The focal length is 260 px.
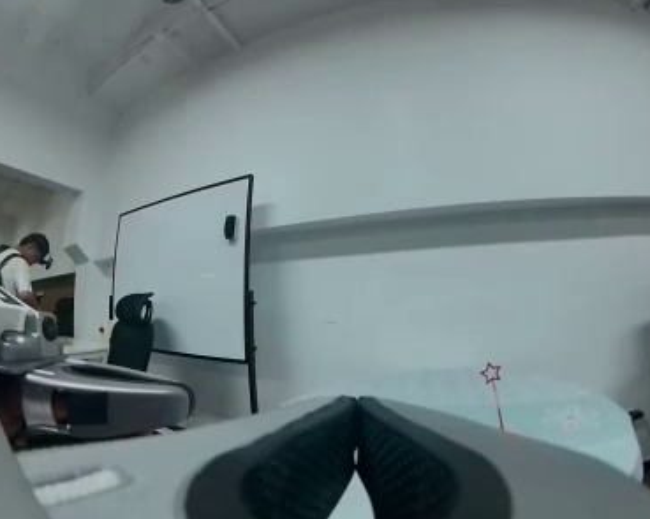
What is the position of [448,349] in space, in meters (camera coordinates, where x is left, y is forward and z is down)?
(-0.563, 1.108, 0.418)

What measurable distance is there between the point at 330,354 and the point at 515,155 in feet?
4.298

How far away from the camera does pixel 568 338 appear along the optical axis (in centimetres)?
90.1

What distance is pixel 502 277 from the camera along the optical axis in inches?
41.80

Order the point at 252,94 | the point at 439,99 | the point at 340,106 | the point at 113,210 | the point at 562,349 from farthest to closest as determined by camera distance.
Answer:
the point at 113,210, the point at 252,94, the point at 340,106, the point at 439,99, the point at 562,349

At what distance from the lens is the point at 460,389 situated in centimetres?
80.7

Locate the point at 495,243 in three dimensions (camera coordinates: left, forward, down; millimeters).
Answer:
(-798, 1095, -79)

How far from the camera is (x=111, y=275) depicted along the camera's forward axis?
203.6 centimetres

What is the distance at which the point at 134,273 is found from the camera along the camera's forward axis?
1.529 m

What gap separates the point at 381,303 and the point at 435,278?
0.288 metres

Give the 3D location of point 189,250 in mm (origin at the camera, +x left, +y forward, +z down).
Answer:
(721, 1360, -48)

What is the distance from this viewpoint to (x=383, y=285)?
126.4cm

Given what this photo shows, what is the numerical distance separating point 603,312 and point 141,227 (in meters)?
2.618

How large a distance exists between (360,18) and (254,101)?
2.985ft

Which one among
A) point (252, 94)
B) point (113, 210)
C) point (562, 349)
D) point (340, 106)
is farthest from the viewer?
point (113, 210)

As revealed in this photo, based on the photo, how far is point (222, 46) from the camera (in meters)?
1.825

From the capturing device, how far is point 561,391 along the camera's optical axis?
60.3cm

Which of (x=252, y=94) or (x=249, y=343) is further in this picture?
(x=252, y=94)

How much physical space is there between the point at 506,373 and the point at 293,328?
1062 mm

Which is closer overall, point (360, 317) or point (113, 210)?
point (360, 317)

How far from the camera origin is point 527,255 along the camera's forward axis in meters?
1.031

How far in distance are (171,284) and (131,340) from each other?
36.6 cm
